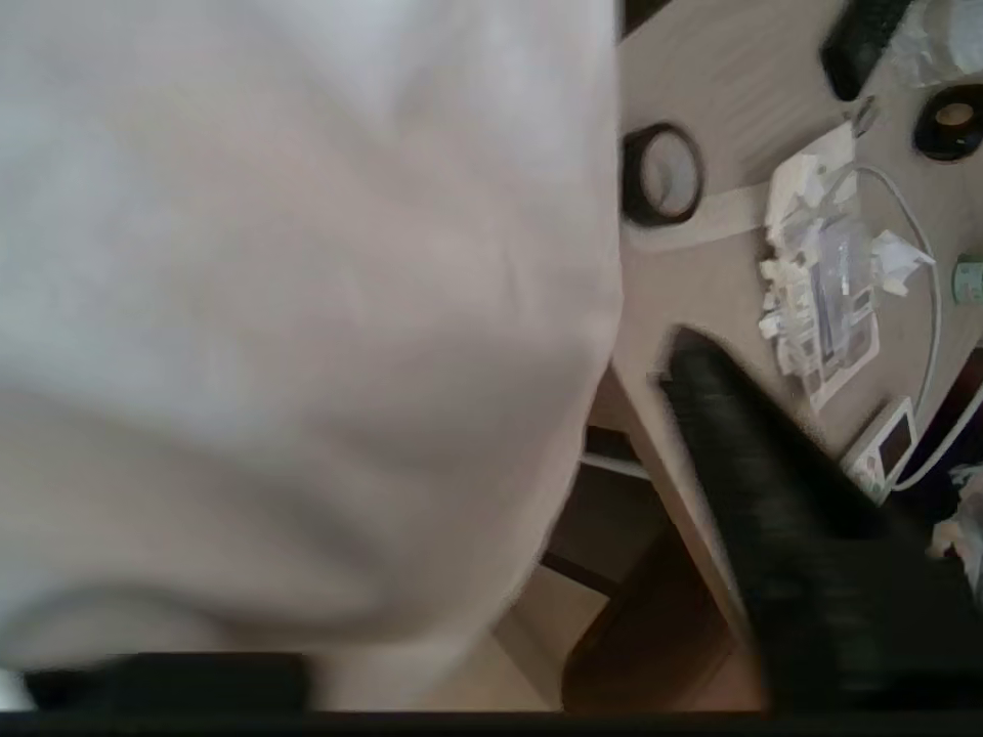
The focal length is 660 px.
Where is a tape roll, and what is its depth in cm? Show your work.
Location: (664, 174)
Edge pixels: (663, 122), (663, 226)
Span in pixels = 226 - 122 = 104 px
True span ≈ 5.7 cm
Distance from the camera = focal length × true span / span in pixels = 660 × 5.7 / 104 = 36.2 cm
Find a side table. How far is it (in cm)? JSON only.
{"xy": [699, 267], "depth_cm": 39.6}
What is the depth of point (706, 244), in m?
0.397
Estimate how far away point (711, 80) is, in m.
0.389
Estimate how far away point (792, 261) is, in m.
0.415
